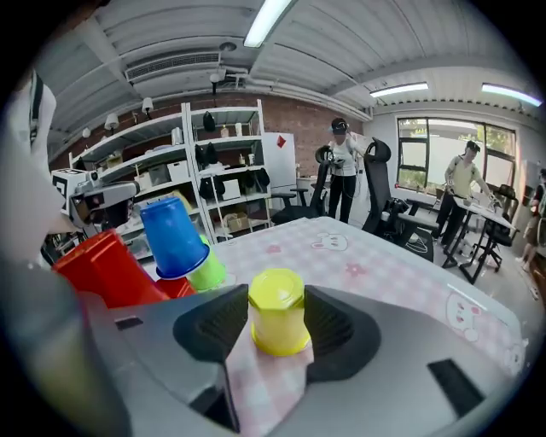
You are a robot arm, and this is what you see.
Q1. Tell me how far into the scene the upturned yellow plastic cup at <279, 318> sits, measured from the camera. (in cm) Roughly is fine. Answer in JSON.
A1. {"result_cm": 9}

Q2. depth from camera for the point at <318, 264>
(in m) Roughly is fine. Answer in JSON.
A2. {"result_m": 0.23}

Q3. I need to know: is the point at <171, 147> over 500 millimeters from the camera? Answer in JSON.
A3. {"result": true}

